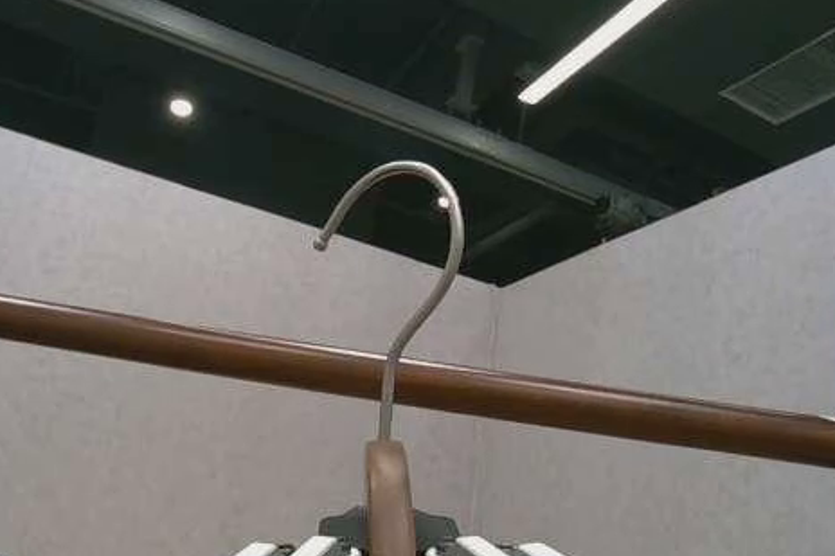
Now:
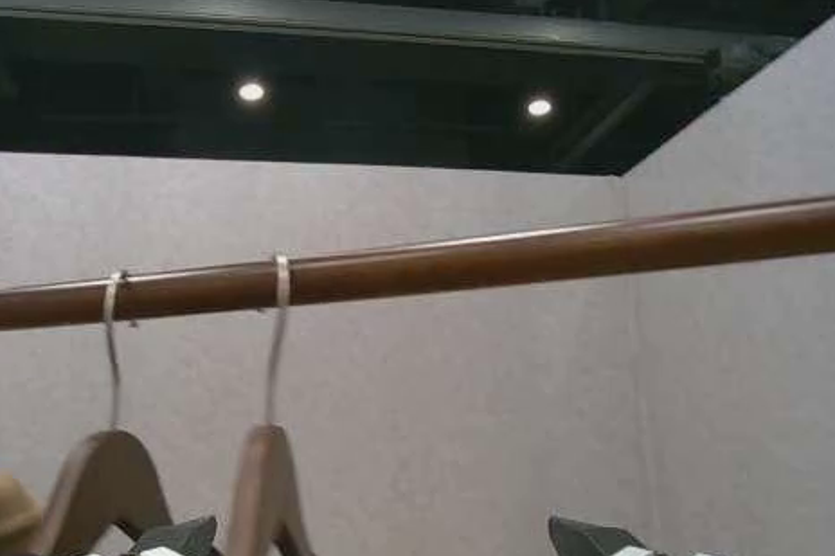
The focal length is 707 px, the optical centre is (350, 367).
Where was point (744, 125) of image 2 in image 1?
[609, 273]
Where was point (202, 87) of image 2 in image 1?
[132, 88]
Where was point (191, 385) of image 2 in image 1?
[39, 384]
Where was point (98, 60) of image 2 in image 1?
[30, 28]
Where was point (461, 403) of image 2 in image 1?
[307, 463]
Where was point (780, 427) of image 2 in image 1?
[583, 548]
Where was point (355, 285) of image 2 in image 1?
[202, 358]
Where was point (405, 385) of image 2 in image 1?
[258, 434]
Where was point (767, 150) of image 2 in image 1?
[623, 300]
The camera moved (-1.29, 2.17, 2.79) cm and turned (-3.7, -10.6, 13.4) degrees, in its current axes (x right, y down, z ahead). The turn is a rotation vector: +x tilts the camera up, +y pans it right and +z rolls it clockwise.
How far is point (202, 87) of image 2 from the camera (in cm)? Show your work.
In image 1: (132, 88)
Lens distortion: small
Without the rotation = (132, 88) rotated by (3.7, 10.6, -13.4) degrees = (203, 91)
Disparity in y = 91 − 87 = 4 px, too small to triangulate
Depth ≈ 504.4 cm
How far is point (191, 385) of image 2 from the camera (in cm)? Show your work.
In image 1: (39, 384)
Lens distortion: small
Without the rotation = (39, 384) rotated by (3.7, 10.6, -13.4) degrees = (191, 392)
Disparity in y = 392 − 385 = 7 px, too small to triangulate
Depth ≈ 196.3 cm
